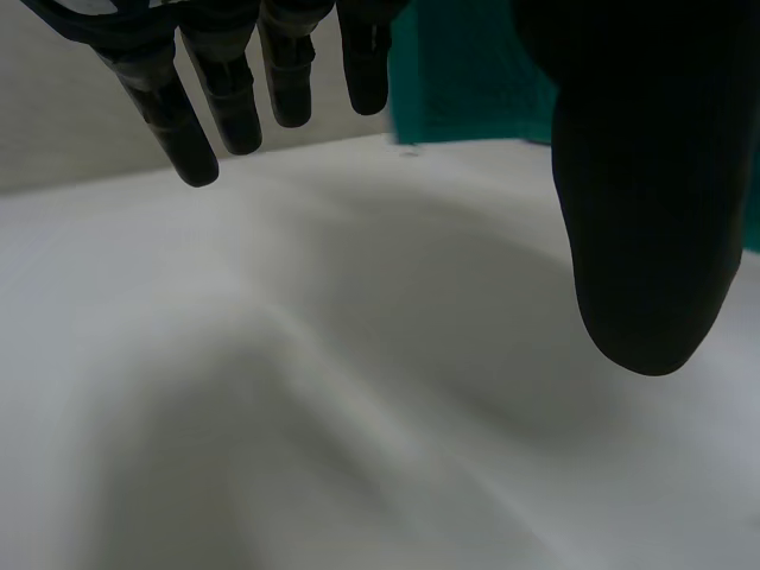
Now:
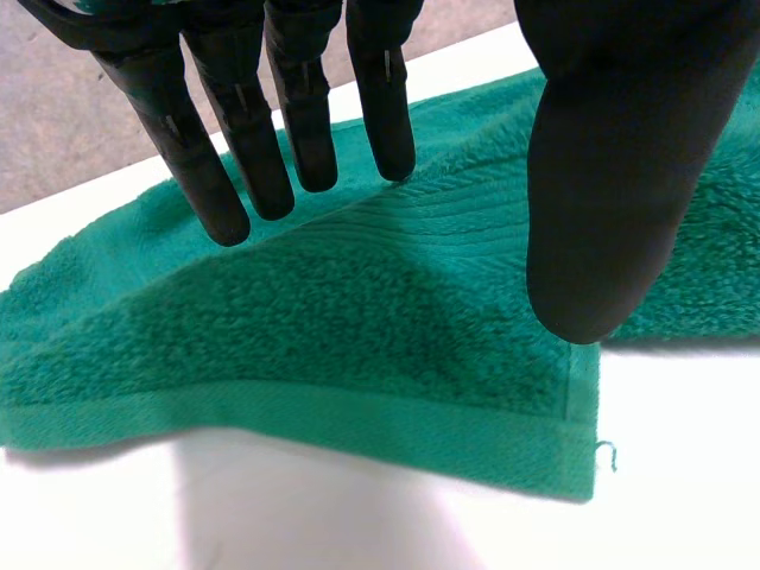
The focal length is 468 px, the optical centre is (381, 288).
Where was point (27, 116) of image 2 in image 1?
out of view
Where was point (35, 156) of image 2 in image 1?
out of view
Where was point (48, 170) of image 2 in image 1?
out of view
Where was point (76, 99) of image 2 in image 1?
out of view
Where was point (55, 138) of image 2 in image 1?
out of view
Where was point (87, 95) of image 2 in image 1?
out of view
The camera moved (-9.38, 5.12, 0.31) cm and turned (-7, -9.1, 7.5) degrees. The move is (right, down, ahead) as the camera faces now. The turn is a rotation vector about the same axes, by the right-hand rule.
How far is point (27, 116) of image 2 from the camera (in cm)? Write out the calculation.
In image 1: out of view, so can't triangulate
Estimated depth ≈ 50.4 cm
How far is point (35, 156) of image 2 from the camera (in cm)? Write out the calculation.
In image 1: out of view, so can't triangulate
Estimated depth ≈ 52.2 cm
